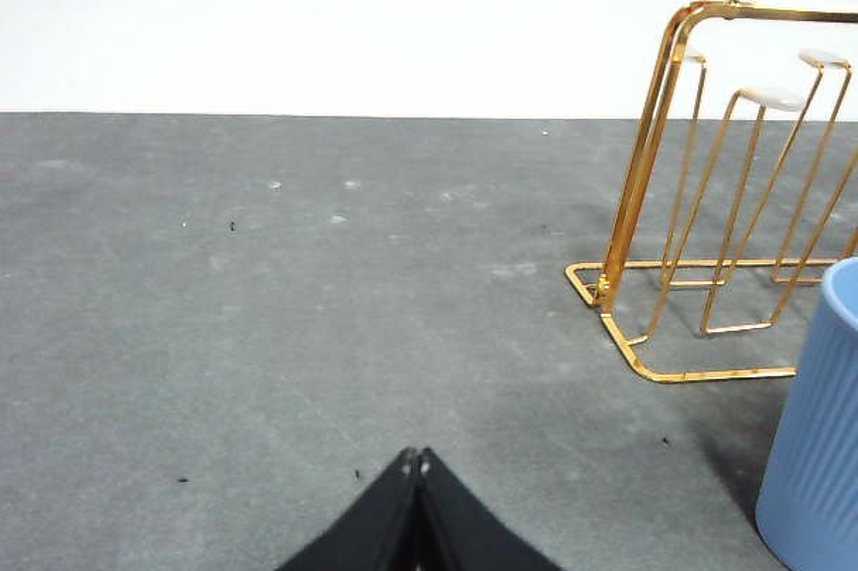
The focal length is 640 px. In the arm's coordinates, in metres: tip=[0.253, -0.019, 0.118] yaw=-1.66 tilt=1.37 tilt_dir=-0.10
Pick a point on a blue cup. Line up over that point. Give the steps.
Blue cup: pixel (809, 488)
Spot straight below the gripper: below the image
Error right in the image ≈ 0.145 m
Error up in the image ≈ 0.070 m
Image right, in the arm's axes = (cos(yaw), sin(yaw)) = (cos(-1.66), sin(-1.66)) = (-0.089, -0.996)
Image up, in the arm's axes = (-sin(yaw), cos(yaw)) = (0.996, -0.089)
Move = error right × image right + error up × image up = 0.145 × (-0.089, -0.996) + 0.070 × (0.996, -0.089) = (0.057, -0.151) m
Goal = tip + move = (0.253, -0.019) + (0.057, -0.151) = (0.310, -0.170) m
Distance to move = √(0.057² + (-0.151)²) = 0.161 m
Lined up already (within 0.02 m)? 0.161 ≥ 0.02, so no
